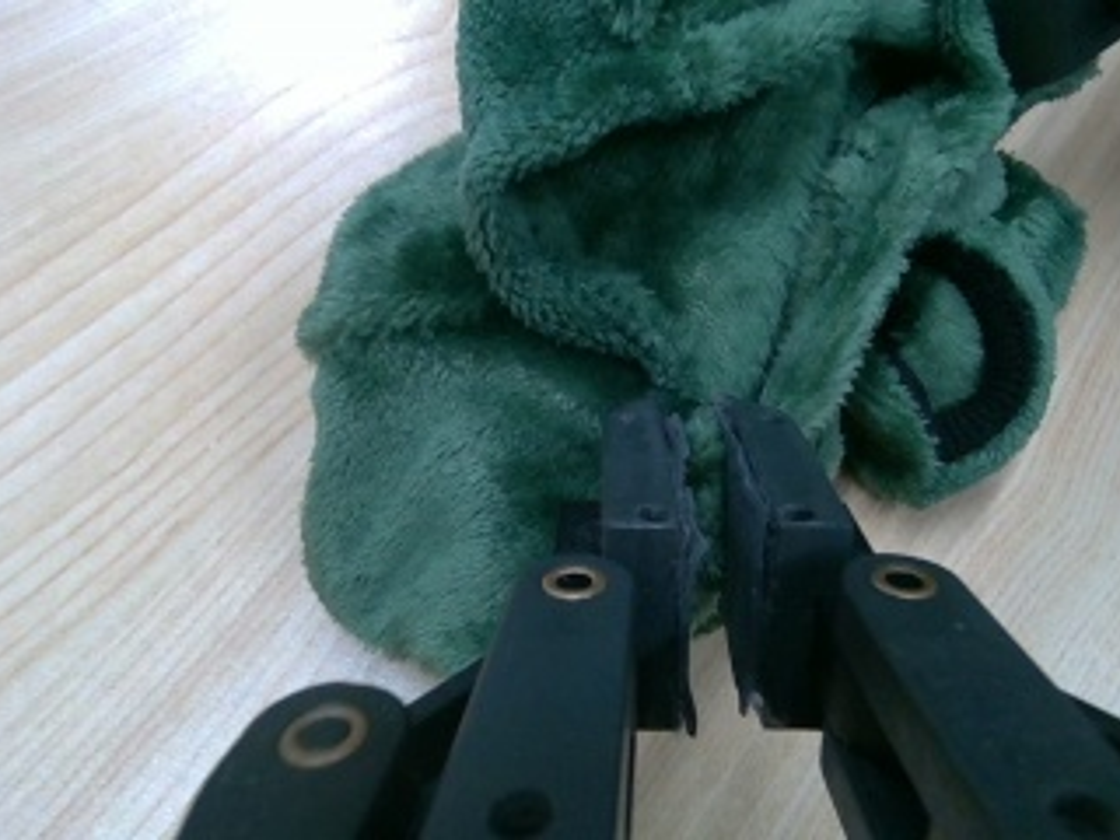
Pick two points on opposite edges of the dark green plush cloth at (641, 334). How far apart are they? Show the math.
Real span ≈ 14.0 cm
Endpoints: (299, 334), (1051, 334)
Span in the image = 1051 - 299 = 752 px
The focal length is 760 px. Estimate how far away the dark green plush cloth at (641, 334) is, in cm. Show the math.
Depth = focal length × real span / span in the image = 760 × 14.0 / 752 = 14.1 cm
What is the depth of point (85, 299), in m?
0.173
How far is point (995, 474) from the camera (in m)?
0.169
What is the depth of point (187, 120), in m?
0.199
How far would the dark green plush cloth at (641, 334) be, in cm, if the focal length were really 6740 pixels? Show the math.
Depth = focal length × real span / span in the image = 6740 × 14.0 / 752 = 125.5 cm
